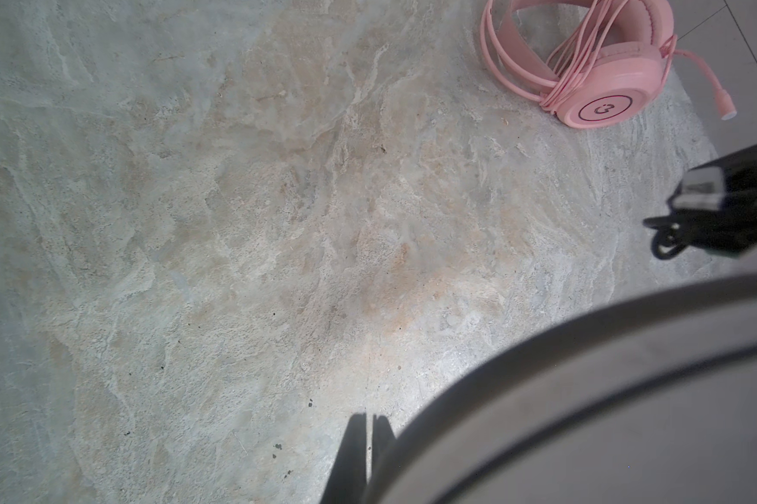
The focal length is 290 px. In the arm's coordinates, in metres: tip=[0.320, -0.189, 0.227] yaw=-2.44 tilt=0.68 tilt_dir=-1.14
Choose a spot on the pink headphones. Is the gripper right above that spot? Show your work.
Pink headphones: at (600, 83)
Where the gripper would land: (319, 354)
Offset right in the image ~ 0.302 m
Offset up in the image ~ 0.277 m
Image right, in the arm's axes = (cos(yaw), sin(yaw)) = (cos(-2.44), sin(-2.44)) = (-0.764, -0.645)
Image up, in the arm's axes = (-sin(yaw), cos(yaw)) = (0.645, -0.764)
Move = offset right * image right + offset up * image up = 0.302 * (-0.764, -0.645) + 0.277 * (0.645, -0.764) = (-0.052, -0.406) m
Goal = tip + move = (0.320, -0.189) + (-0.052, -0.406) = (0.268, -0.595) m
Distance to move = sqrt((-0.052)**2 + (-0.406)**2) = 0.409 m
Lined up (within 0.02 m)? 0.409 >= 0.02, so no
